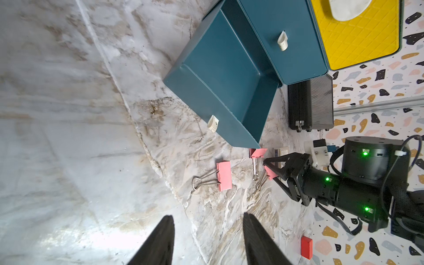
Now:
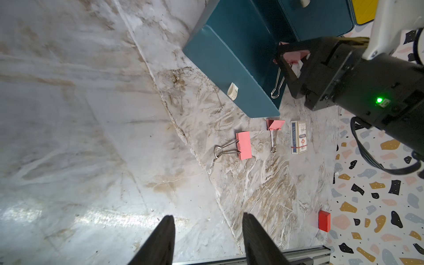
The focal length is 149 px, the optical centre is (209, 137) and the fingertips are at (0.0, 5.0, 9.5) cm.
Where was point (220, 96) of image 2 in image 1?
[201, 126]
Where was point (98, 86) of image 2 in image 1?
[61, 118]
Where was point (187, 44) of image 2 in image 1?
[168, 75]
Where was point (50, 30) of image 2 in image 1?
[9, 60]
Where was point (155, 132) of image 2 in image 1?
[125, 166]
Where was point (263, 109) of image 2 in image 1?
[243, 141]
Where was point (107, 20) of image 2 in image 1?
[80, 51]
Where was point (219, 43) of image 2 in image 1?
[197, 80]
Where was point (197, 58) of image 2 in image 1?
[178, 90]
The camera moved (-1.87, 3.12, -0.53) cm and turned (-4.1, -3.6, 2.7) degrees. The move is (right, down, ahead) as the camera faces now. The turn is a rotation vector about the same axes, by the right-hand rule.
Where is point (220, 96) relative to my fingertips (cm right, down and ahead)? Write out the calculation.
Match in image 1: (201, 126)
Lens distortion: small, but non-square pixels can throw off triangulation
Estimated depth: about 27.0 cm
Right of the camera: about 2.0 cm
Down from the camera: about -7.0 cm
From the fingertips = (right, down, depth) - fingertips = (2.0, -7.0, 27.0) - (0.0, 5.0, 9.5) = (2.0, -12.0, 17.5) cm
Between the fingers? no
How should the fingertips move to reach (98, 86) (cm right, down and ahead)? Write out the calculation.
Match in image 1: (61, 118)
Lens distortion: small
Without the rotation = (61, 118) rotated by (4.1, 3.6, -2.7) degrees = (76, 115)
Parallax in y = 115 - 86 = 29 px
Pixels from centre = 115 - 137 = -22 px
Depth = (focal length * move down - pixels from centre * move ahead) / parallax = (149 * 3.12 - (-22) * (-0.53)) / 29 = (464.88 - 11.66) / 29 = 453.22 / 29 = 15.6 cm
Right of the camera: about -11.7 cm
Down from the camera: about -5.1 cm
From the fingertips = (right, down, depth) - fingertips = (-11.7, -5.1, 15.6) - (0.0, 5.0, 9.5) = (-11.7, -10.1, 6.1) cm
Between the fingers? no
